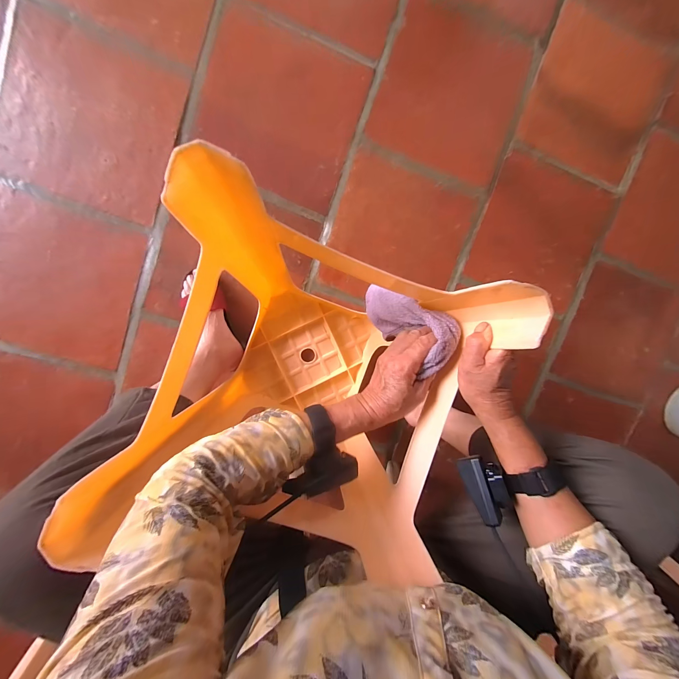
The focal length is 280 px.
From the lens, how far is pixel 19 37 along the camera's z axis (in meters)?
0.55

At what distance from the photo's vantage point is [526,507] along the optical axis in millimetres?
305

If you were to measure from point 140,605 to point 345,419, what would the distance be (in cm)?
22.4

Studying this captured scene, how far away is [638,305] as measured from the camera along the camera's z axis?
2.481 ft

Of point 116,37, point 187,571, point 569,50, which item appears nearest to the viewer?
point 187,571

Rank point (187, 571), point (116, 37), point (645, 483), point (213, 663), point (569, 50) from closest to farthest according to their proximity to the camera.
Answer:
point (213, 663), point (187, 571), point (645, 483), point (116, 37), point (569, 50)

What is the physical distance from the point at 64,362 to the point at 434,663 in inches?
33.87

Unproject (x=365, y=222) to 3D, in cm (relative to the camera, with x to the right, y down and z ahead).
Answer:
(6.0, -26.9, 65.6)

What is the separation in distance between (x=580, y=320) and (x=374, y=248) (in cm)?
62.6

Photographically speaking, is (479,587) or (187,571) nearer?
(187,571)

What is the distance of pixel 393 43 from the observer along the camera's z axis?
2.034 feet

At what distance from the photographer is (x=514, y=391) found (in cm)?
77.8

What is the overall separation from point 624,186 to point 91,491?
1193 millimetres

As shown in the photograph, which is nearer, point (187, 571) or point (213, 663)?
point (213, 663)

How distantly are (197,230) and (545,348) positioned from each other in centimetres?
85.6

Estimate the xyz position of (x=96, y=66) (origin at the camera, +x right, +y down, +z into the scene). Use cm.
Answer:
(-48.0, -54.0, 56.3)

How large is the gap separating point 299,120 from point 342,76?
13.4 centimetres

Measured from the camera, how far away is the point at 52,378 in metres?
0.66

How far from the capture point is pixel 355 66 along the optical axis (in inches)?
24.20

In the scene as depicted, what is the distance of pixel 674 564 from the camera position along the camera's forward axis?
0.66 m

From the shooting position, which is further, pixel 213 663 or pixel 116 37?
pixel 116 37

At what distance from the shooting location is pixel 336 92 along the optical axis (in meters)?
0.61

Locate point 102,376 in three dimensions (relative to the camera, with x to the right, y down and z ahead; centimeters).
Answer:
(-52.9, 8.3, 63.6)
